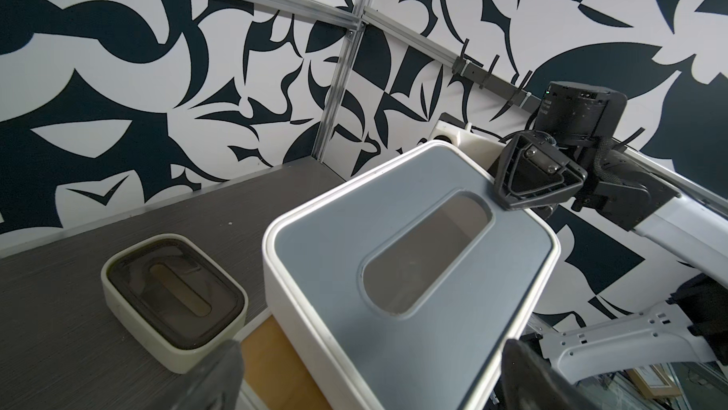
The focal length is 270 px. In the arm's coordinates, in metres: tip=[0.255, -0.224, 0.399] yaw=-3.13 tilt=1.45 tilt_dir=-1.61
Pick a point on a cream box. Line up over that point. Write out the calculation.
Cream box: pixel (174, 302)
Spot straight below the gripper: (345, 387)
Gap right in the image ≈ -0.175 m
Gap up in the image ≈ 0.193 m
Image right, in the arm's axes = (cos(yaw), sin(yaw)) = (cos(-3.13), sin(-3.13)) = (-1.000, -0.012)
Image up, in the arm's axes = (-sin(yaw), cos(yaw)) = (0.012, -1.000)
Move = gap right × image right + gap up × image up = -0.175 × (-1.000, -0.012) + 0.193 × (0.012, -1.000) = (0.177, -0.191) m
New position = tip + move = (0.255, -0.224) + (0.177, -0.191) = (0.432, -0.415) m
Length of the move = √(0.177² + (-0.191)²) = 0.260 m
Already lined up (within 0.02 m)? 0.260 ≥ 0.02, so no
